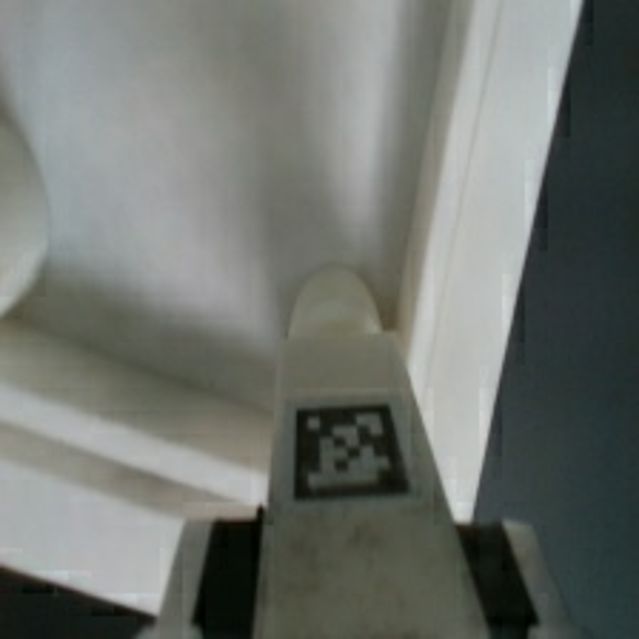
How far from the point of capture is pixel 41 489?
0.14 metres

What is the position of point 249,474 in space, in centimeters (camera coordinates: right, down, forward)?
(-2.3, 2.8, 13.9)

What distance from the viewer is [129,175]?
0.475 ft

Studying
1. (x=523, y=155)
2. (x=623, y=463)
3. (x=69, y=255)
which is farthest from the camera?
(x=623, y=463)

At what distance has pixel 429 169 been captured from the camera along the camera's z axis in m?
0.14

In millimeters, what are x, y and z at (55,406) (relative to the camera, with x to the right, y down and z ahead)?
(-81, 16, 136)

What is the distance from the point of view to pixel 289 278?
151mm

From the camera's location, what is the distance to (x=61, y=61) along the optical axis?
139mm

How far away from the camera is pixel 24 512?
0.14 meters

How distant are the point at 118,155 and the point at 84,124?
1.1cm

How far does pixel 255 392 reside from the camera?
15.6 cm

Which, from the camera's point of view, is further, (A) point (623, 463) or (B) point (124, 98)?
(A) point (623, 463)

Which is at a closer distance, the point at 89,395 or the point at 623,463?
the point at 89,395

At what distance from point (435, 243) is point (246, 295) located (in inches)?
2.46

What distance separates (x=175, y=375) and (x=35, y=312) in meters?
0.05

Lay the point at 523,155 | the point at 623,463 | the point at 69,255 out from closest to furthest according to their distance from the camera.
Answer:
the point at 523,155 < the point at 69,255 < the point at 623,463

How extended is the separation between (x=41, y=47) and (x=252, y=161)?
0.07 metres

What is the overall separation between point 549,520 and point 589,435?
0.02 metres

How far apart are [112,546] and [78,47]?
88mm

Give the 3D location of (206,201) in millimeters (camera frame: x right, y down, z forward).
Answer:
(-38, -21, 147)

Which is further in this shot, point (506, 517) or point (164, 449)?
point (506, 517)

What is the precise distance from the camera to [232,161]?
0.14 m

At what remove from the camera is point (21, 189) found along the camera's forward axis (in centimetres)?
13.9
